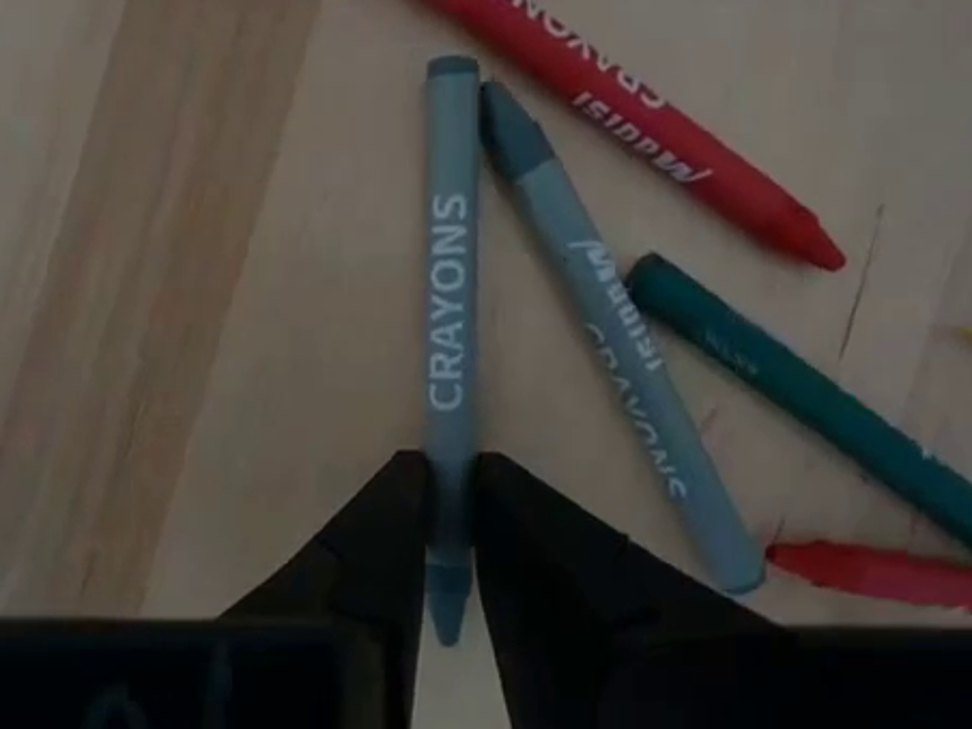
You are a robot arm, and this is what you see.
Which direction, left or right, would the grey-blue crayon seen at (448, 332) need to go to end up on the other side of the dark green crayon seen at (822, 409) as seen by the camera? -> Right.
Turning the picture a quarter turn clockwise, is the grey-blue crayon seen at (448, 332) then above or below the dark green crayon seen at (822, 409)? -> Above.
